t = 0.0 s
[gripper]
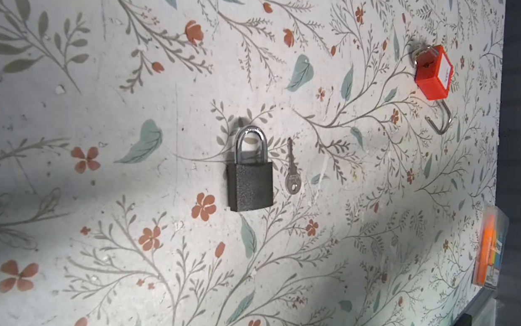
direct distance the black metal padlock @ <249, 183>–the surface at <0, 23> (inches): 5.3
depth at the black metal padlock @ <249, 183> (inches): 6.9
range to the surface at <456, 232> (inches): 18.1
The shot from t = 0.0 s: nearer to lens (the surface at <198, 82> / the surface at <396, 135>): surface at <198, 82>
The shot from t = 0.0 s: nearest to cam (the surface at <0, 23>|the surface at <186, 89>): surface at <0, 23>
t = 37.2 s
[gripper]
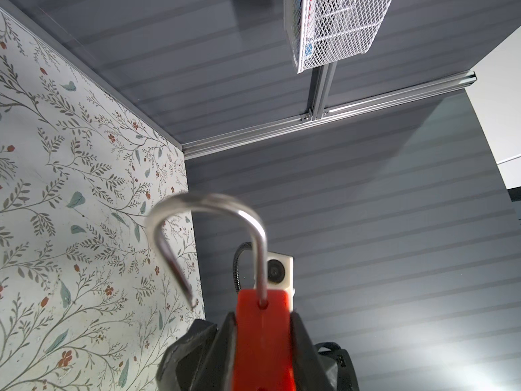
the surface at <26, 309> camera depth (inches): 9.2
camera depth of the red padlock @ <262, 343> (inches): 3.1
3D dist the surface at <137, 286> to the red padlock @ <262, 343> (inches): 15.9
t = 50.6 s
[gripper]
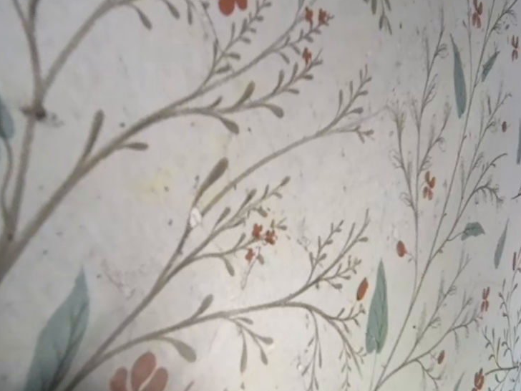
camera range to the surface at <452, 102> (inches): 8.9
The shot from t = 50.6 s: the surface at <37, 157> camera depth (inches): 3.3
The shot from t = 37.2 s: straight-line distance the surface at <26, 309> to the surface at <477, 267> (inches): 37.2
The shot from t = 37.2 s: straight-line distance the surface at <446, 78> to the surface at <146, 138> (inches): 34.7
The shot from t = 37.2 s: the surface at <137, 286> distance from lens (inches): 15.8
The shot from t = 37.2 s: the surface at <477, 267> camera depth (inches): 24.8
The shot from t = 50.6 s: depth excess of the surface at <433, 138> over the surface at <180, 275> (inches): 4.0
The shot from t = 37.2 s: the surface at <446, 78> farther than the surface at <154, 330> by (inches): 10.7
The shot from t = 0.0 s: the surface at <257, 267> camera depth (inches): 7.8
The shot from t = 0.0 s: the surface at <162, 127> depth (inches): 6.0
